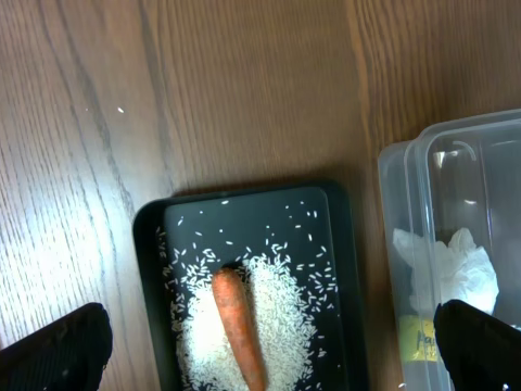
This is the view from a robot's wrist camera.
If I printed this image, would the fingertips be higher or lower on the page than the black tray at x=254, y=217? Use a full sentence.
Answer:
The fingertips are lower in the image.
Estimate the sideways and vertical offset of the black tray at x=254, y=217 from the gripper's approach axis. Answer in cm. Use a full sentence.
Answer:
The alignment correction needed for the black tray at x=254, y=217 in gripper coordinates is 1.5 cm to the left and 9.6 cm down.
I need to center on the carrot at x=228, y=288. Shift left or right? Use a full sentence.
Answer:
Aligning the TCP with the carrot at x=228, y=288 requires a shift to the left.
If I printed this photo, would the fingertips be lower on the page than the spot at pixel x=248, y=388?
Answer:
No.
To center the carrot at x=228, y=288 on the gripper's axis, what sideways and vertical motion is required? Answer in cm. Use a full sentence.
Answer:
In the gripper frame, pointing the fingers straight at the carrot at x=228, y=288 calls for a shift of 3.7 cm to the left and 14.2 cm down.
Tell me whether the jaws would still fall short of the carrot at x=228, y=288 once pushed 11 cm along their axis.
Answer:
yes
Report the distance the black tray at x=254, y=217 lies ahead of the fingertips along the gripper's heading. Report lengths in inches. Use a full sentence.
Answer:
Moving straight along its axis, the tool tip reaches the level of the black tray at x=254, y=217 after 8.9 in.
